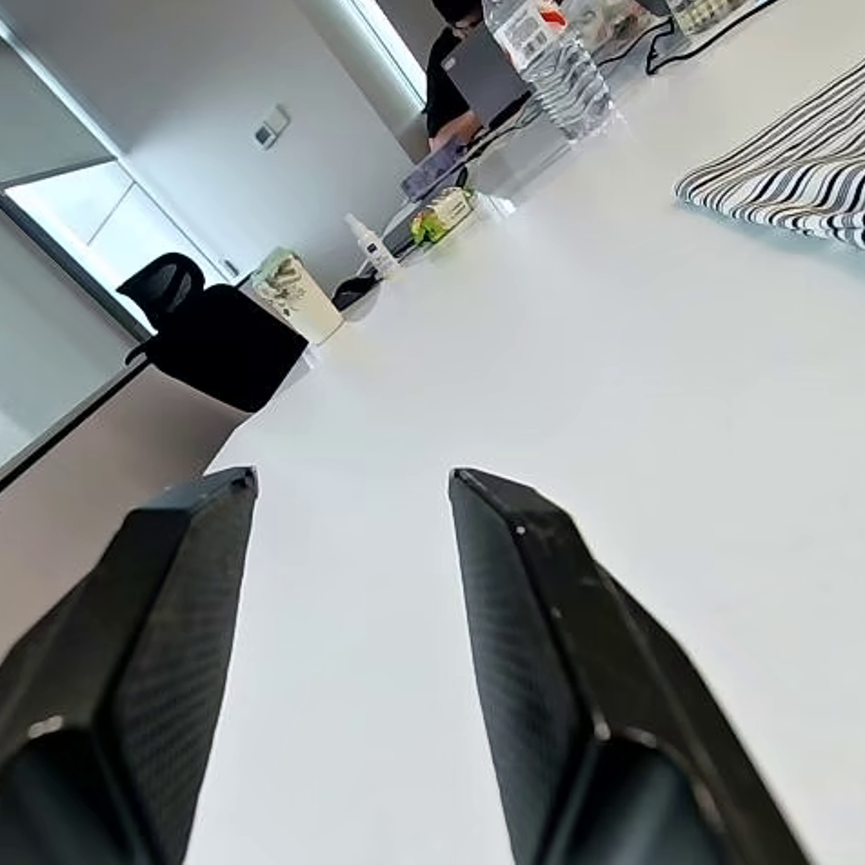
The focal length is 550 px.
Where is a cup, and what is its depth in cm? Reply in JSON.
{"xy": [298, 295], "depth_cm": 88.2}
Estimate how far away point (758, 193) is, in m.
0.270
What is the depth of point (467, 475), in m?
0.094
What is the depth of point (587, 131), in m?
0.628
